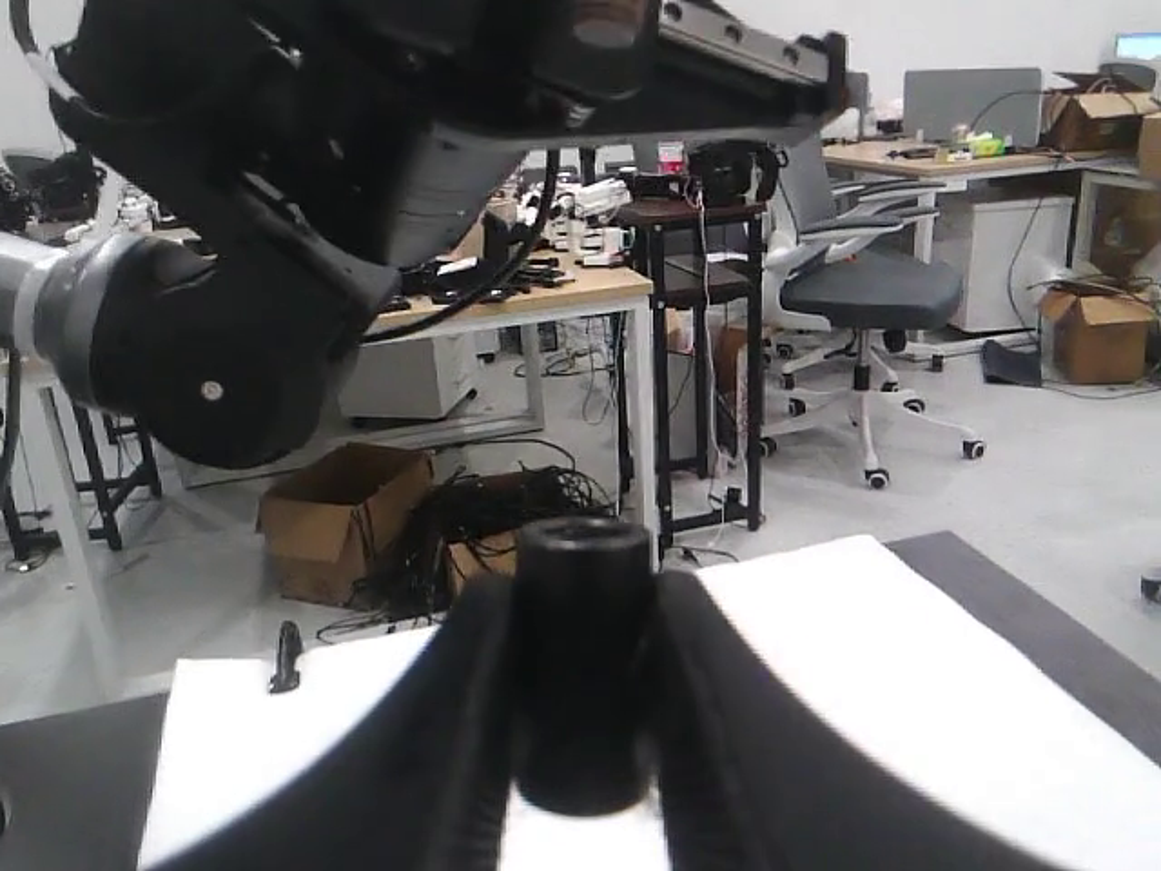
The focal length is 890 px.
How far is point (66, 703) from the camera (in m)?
1.805
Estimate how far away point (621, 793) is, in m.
0.106
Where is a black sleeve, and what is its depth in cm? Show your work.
Position in the image: (581, 728)
Edge pixels: (575, 816), (586, 518)
Apparent size = √((586 - 575)² + (816 - 518)²) = 298 px
Actual size ≈ 3.4 cm
Distance from the camera = focal length · actual size / apparent size = 890 · 3.4 / 298 = 10.2 cm
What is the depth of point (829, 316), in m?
2.534
